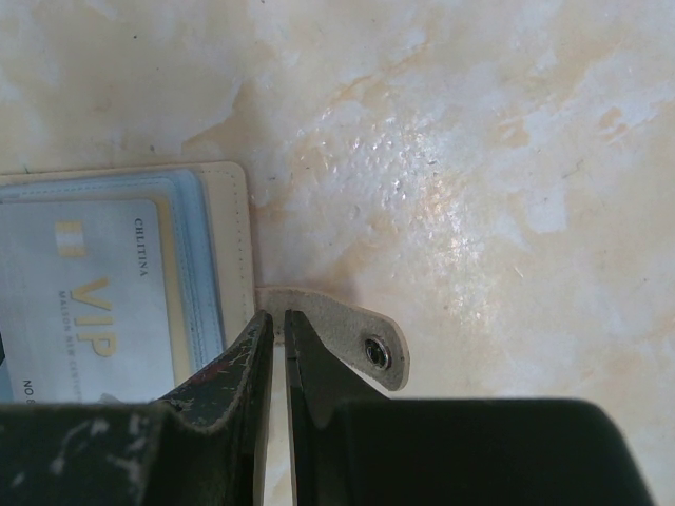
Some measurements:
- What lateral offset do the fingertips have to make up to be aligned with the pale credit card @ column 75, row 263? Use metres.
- left 0.064 m
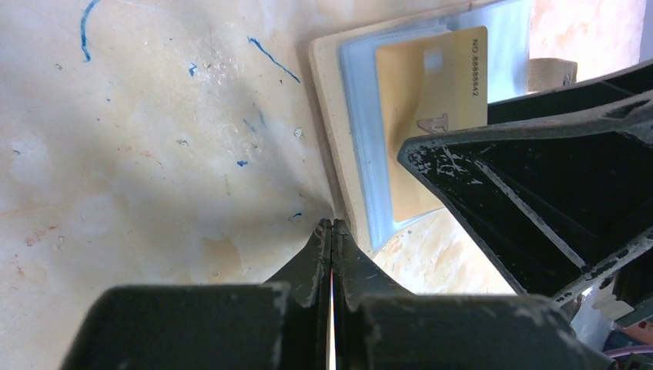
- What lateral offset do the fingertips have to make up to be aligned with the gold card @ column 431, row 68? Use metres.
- right 0.043 m
